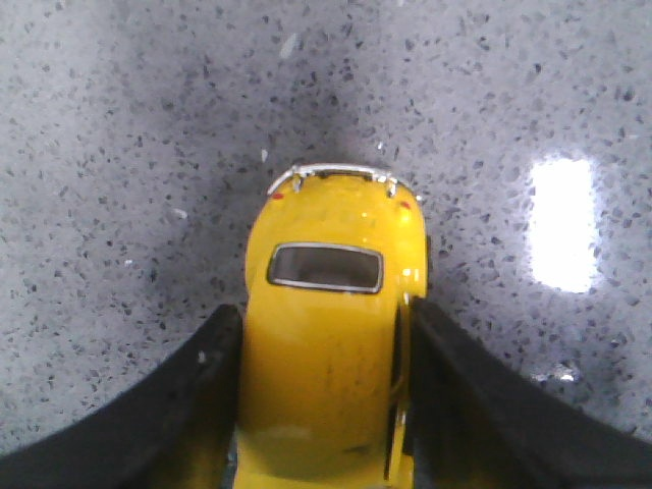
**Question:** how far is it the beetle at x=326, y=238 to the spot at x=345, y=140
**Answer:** 1.6 inches

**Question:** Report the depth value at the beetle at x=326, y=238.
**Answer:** 4.3 inches

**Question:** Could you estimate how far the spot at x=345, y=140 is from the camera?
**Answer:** 5.5 inches

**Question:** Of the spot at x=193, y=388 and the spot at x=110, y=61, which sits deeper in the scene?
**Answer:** the spot at x=110, y=61

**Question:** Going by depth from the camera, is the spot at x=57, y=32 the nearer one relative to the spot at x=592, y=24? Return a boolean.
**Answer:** false

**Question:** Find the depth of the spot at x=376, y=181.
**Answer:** 5.0 inches

